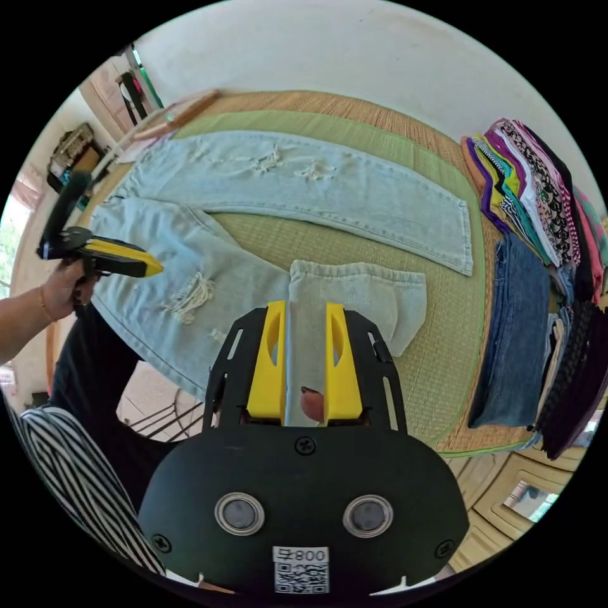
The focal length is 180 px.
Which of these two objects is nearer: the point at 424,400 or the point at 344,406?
the point at 344,406

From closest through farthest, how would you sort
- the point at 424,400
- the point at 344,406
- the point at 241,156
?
the point at 344,406
the point at 424,400
the point at 241,156

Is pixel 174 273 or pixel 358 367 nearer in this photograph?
pixel 358 367

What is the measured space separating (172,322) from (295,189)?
0.932 feet

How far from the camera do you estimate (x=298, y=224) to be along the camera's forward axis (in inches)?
9.71

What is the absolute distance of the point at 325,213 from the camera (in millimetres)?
248

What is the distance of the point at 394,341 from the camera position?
0.687 feet

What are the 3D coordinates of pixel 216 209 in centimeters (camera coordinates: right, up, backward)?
(-15.1, 16.5, -25.0)

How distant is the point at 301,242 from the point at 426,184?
306mm

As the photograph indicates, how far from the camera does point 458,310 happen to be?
224 millimetres

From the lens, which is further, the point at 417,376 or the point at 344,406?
the point at 417,376

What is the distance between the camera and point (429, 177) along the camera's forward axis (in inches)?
10.68

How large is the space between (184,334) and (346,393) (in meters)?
0.238

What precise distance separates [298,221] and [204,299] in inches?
7.00

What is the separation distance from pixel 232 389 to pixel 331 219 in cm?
25.6

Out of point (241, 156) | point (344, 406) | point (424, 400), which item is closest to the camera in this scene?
point (344, 406)

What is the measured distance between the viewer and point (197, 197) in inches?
10.25

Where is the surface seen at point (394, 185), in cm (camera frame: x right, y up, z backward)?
(16.5, 22.9, -26.1)

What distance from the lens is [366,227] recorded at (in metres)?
0.244

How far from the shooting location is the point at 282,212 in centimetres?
25.0

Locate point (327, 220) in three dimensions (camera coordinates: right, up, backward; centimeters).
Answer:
(3.1, 13.0, -24.6)

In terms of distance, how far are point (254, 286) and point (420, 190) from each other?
0.357 meters

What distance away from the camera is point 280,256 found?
236 millimetres
